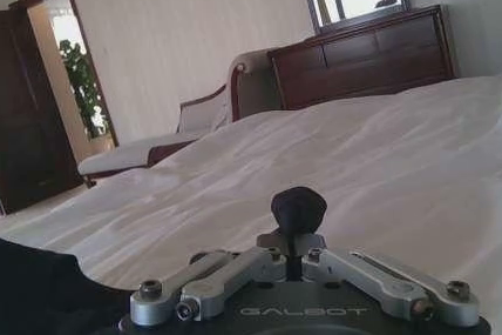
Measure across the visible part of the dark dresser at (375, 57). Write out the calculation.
True size ≈ 112.4 cm
Opposite edges: (278, 82), (448, 40)
Size in the image = √((448 − 278)² + (82 − 40)²) = 175 px
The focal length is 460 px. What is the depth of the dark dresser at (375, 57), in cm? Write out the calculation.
Distance from the camera = focal length × true size ÷ size in the image = 460 × 112.4 ÷ 175 = 295.5 cm
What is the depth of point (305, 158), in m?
0.834
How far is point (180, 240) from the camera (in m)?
0.566
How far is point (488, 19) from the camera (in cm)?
296.6
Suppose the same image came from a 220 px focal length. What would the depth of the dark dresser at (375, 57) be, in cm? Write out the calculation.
Distance from the camera = focal length × true size ÷ size in the image = 220 × 112.4 ÷ 175 = 141.3 cm
